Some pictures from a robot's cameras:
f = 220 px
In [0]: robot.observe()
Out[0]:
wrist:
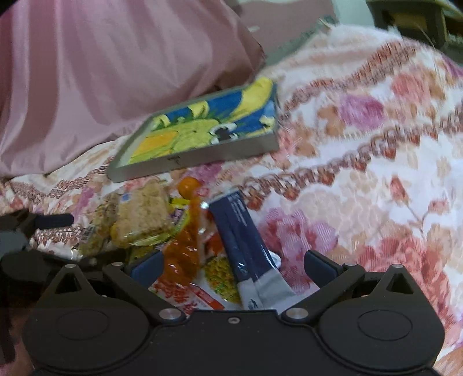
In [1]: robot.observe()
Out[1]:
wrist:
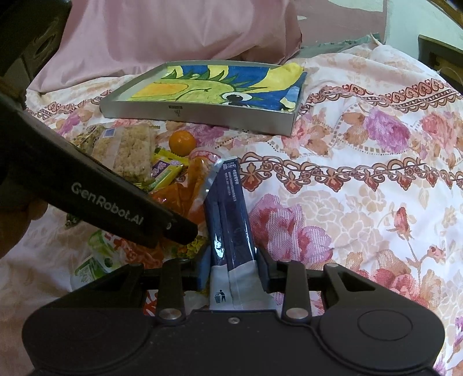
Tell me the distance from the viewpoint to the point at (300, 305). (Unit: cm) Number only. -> 6
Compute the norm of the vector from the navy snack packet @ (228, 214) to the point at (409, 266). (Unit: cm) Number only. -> 17
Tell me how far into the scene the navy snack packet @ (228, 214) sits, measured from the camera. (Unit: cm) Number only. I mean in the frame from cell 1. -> 16
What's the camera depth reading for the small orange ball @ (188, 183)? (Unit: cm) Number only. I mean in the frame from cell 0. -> 30
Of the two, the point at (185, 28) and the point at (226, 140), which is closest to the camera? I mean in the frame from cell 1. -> point at (226, 140)
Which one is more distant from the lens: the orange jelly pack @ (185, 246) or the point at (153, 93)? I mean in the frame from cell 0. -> point at (153, 93)
